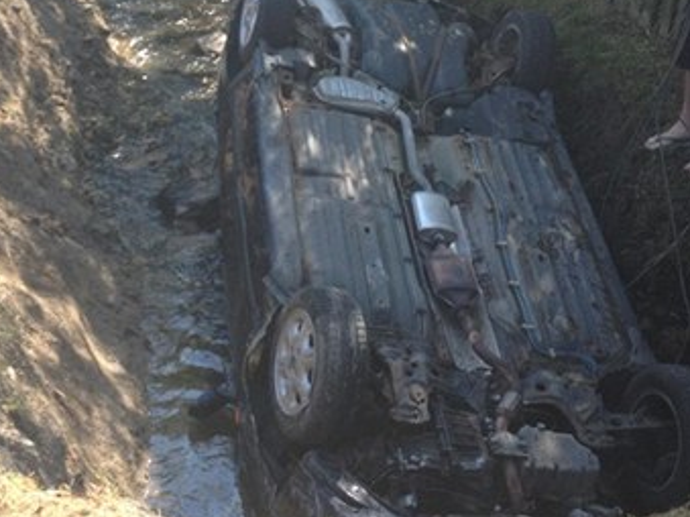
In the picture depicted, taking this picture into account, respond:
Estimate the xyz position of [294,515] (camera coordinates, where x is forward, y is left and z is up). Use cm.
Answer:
(528, 23, -117)

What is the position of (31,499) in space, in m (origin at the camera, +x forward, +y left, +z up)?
(4.03, 1.11, -0.85)

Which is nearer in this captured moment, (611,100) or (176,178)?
(611,100)

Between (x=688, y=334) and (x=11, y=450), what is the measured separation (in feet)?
12.4

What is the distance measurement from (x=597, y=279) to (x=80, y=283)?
3350mm

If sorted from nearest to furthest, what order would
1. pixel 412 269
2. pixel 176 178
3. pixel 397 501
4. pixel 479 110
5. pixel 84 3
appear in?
pixel 397 501, pixel 412 269, pixel 479 110, pixel 176 178, pixel 84 3

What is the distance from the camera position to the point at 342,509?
5025 millimetres

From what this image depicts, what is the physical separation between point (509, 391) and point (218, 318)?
290 cm

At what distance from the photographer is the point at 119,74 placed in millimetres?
11167

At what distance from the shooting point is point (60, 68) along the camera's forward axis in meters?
10.3

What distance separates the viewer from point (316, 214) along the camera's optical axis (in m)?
6.42

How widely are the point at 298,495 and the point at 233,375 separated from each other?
6.39ft

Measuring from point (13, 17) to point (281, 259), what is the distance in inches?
198

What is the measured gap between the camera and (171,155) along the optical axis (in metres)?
9.78

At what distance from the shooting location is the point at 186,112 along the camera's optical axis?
10432mm

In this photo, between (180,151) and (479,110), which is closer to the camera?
(479,110)

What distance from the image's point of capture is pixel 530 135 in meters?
7.46

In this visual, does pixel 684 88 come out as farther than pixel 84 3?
No

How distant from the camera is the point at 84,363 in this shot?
22.7 feet

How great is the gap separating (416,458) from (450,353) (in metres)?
0.75

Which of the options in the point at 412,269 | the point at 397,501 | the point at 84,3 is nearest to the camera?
the point at 397,501

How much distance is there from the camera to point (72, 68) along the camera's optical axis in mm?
10556

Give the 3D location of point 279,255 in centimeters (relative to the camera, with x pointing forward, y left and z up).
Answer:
(624, 35, 2)
